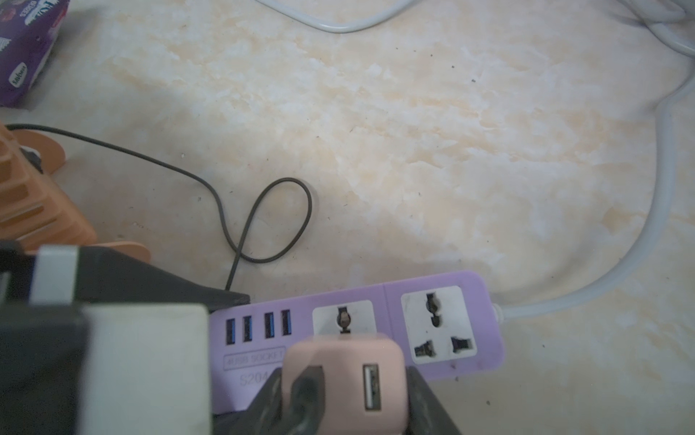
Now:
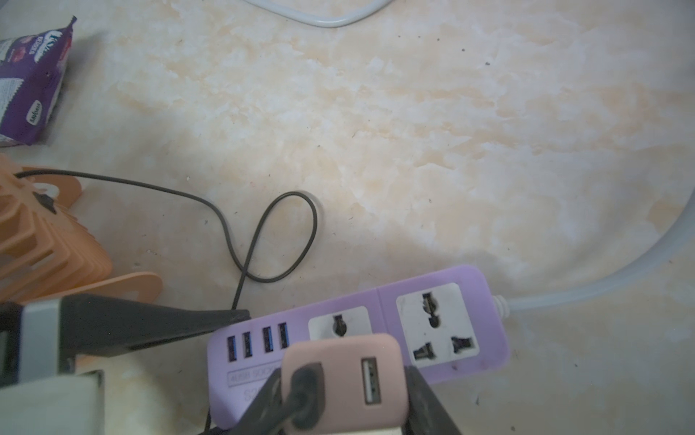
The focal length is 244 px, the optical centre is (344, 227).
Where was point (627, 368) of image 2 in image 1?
[586, 349]
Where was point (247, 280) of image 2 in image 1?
[241, 260]
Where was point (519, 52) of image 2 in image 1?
[500, 74]
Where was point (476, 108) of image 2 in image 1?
[462, 117]
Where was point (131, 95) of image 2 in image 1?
[128, 71]
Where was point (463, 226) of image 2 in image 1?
[449, 219]
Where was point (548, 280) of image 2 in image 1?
[521, 270]
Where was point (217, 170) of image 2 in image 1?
[214, 150]
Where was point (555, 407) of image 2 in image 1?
[526, 384]
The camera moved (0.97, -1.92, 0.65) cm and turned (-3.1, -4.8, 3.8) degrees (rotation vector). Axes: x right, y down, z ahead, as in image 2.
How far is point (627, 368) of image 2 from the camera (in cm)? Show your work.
Same point in image 1: (586, 349)
Lens distortion: small, but non-square pixels can throw off triangulation
Depth ≈ 12.7 cm
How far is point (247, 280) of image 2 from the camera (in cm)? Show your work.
Same point in image 1: (241, 260)
Lens distortion: small
With the camera's turn undone = (241, 260) rotated by (3.1, 4.8, -3.8) degrees = (267, 252)
Parallax in y = 252 − 280 = -28 px
Pixels from centre = 252 − 227 = 25 px
Depth = (focal length × move down − pixels from centre × move ahead) / parallax = (244 × (-1.92) − 25 × 0.65) / (-28) = (-468.48 − 16.25) / (-28) = -484.73 / (-28) = 17.3 cm
